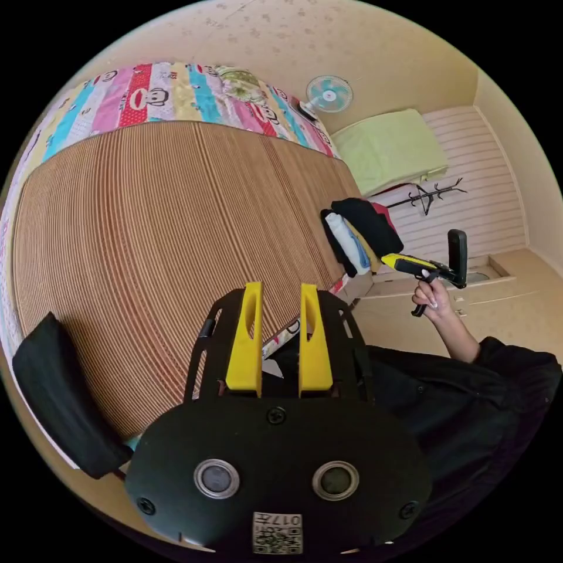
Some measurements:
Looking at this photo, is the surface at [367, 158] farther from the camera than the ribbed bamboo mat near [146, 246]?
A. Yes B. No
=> A
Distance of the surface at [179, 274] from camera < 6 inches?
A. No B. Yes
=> A
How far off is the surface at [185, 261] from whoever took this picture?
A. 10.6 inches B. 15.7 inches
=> B
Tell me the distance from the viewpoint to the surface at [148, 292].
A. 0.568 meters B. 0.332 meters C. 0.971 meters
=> B
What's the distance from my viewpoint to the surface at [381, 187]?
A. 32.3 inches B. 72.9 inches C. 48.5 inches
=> B
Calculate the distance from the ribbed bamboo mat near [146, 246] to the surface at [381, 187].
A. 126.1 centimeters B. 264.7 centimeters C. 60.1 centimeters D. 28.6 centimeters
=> B
